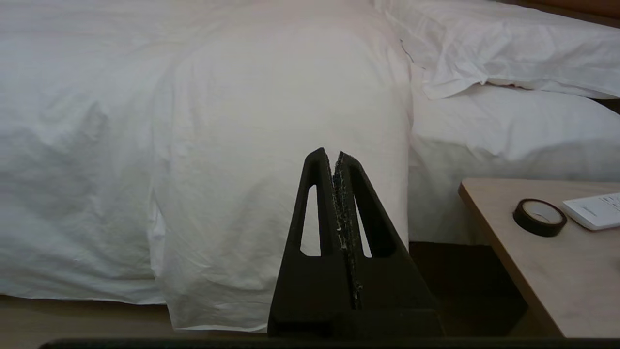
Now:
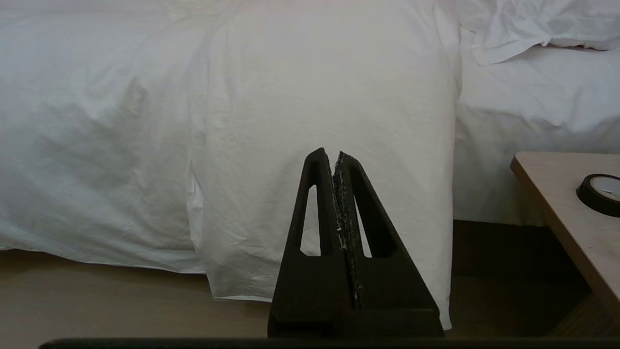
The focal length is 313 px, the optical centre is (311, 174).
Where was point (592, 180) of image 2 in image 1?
[524, 204]
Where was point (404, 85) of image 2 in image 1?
[362, 118]
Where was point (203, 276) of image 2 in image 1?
[163, 307]
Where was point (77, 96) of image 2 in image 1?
[29, 120]
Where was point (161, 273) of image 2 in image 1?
[115, 305]
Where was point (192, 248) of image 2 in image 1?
[152, 277]
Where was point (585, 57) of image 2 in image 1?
[516, 95]
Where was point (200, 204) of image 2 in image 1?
[162, 232]
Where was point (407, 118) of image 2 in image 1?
[365, 149]
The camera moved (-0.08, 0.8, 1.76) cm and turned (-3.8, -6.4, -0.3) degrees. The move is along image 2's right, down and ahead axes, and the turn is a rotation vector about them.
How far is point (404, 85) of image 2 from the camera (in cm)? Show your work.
Same point in image 1: (362, 118)
Lens distortion: small
Without the rotation = (362, 118) rotated by (3.8, 6.4, 0.3) degrees = (400, 95)
Disparity in y = 95 - 85 = 10 px
Pixels from centre = 95 - 174 = -79 px
Depth = (focal length × move down - pixels from centre × move ahead) / disparity = (313 × 0.8 - (-79) × 1.76) / 10 = (250.4 - (-139.04)) / 10 = 389.44 / 10 = 38.9 cm
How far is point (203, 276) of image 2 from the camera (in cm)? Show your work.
Same point in image 1: (163, 307)
Lens distortion: small
Without the rotation = (163, 307) rotated by (3.8, 6.4, 0.3) degrees = (206, 277)
Disparity in x = 206 - 203 = 3 px, too small to triangulate
Depth ≈ 83.9 cm
